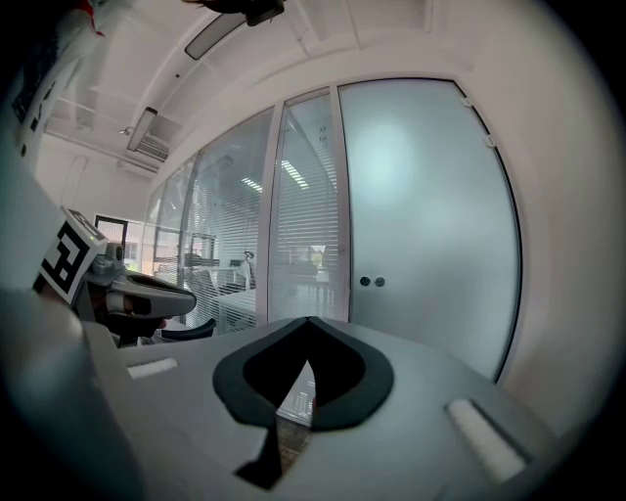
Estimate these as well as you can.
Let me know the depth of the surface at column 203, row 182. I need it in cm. 108.9
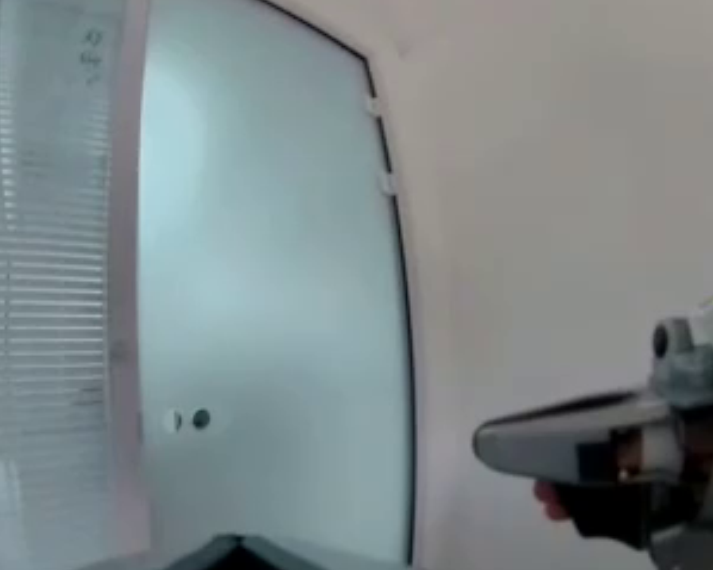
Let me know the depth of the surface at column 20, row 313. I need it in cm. 37.9
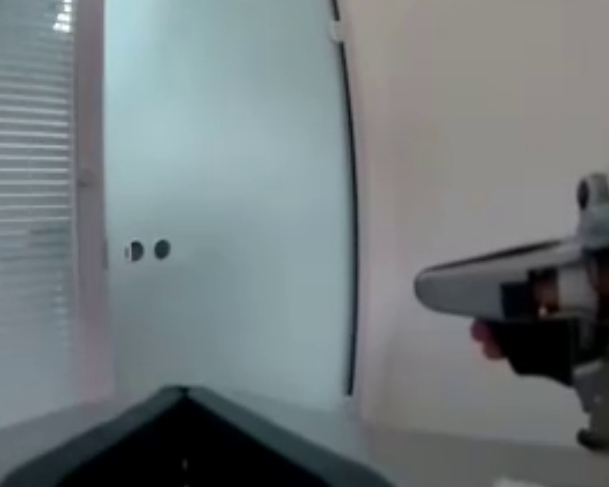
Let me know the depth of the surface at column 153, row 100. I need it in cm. 60.9
